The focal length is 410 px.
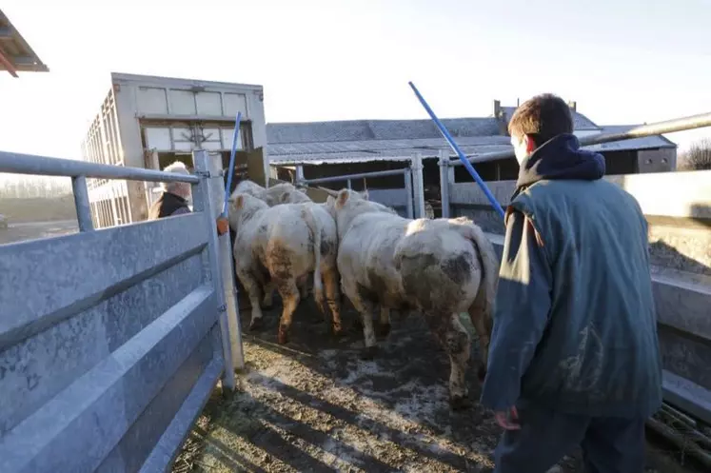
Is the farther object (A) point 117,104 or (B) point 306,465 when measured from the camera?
(A) point 117,104

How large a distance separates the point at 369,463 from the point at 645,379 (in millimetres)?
1812

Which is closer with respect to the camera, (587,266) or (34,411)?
(34,411)

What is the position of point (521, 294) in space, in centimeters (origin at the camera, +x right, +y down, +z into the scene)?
(64, 22, 158)

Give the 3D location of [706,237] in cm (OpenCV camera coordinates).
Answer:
(192, 1, 225)

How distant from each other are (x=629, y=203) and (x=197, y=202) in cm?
298

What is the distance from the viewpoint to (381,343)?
481 cm

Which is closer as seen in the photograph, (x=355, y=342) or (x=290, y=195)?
(x=355, y=342)

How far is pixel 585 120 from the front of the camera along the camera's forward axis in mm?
28641

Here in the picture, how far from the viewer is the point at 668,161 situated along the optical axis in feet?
62.0

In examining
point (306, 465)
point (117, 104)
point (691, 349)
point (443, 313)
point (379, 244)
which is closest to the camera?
point (691, 349)

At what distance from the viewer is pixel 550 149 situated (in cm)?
167

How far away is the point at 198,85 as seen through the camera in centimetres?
750

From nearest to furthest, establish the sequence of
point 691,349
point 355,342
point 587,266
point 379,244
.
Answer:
point 587,266
point 691,349
point 379,244
point 355,342

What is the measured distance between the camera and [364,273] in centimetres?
439

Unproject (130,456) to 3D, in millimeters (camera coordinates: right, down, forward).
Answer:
(-991, 970, 1812)

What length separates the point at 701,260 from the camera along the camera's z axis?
2.30 metres

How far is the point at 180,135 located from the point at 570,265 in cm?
742

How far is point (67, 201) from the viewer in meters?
35.0

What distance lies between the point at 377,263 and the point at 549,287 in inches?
98.0

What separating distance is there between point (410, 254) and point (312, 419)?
1.55 m

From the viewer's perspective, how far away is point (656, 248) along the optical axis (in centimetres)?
261

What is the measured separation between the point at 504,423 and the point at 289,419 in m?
2.10
